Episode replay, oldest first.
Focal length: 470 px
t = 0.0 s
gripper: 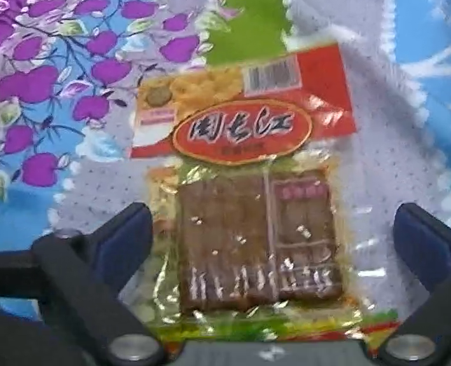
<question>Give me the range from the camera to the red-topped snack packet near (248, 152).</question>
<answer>19.0cm.</answer>
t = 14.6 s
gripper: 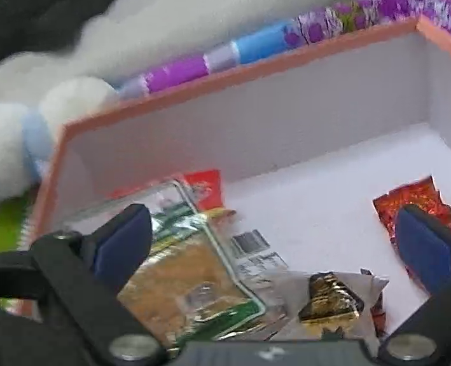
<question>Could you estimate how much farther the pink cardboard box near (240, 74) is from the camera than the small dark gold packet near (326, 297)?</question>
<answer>12.2cm.</answer>
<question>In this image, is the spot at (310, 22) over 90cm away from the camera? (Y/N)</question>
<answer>N.</answer>
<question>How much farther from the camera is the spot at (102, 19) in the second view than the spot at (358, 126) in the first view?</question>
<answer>58.3cm.</answer>
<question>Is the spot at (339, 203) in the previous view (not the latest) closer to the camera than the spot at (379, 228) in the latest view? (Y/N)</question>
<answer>Y.</answer>
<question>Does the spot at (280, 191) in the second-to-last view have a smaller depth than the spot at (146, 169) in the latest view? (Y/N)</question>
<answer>Y.</answer>
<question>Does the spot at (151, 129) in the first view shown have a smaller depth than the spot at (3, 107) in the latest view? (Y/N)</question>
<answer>Y.</answer>
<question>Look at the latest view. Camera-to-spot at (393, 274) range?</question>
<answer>33.8cm.</answer>
